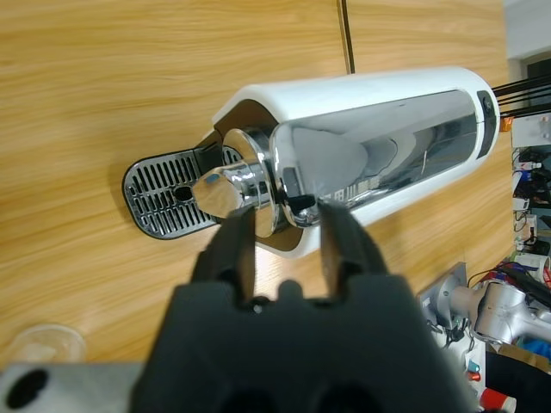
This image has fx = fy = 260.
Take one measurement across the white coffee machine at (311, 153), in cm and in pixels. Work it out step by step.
Real span ≈ 31.1 cm
Opposite edges: (146, 234), (475, 74)
Apparent span = √((475 - 146)² + (234 - 74)²) = 366 px
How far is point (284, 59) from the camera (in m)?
0.334
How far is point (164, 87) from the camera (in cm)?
26.8
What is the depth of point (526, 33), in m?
1.496
